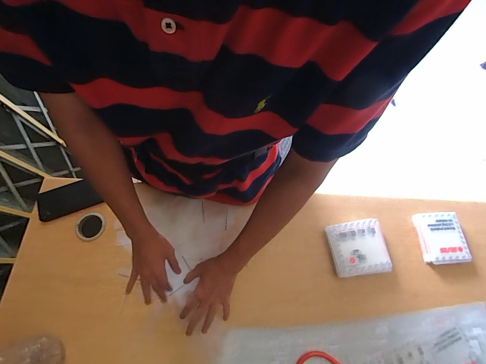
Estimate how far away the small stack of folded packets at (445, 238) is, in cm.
58.0
